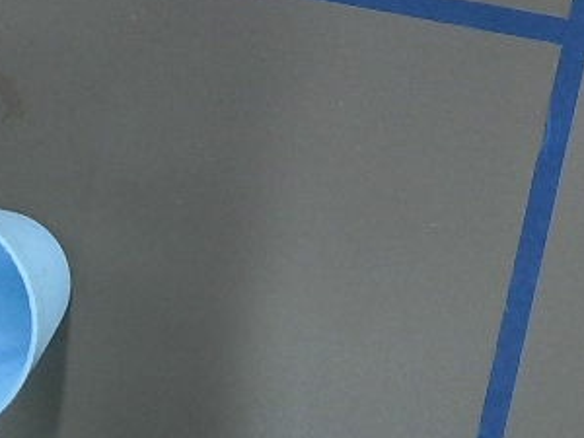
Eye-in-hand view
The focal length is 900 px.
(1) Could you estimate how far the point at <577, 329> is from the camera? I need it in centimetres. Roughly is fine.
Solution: 36 cm
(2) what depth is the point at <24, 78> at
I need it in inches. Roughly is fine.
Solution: 14 in
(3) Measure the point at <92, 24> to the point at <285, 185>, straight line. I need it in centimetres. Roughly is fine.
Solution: 10 cm
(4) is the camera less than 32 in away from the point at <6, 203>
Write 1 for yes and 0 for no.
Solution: 1
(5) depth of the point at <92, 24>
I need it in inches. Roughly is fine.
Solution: 14 in
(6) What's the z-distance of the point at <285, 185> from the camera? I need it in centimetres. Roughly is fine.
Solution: 35 cm
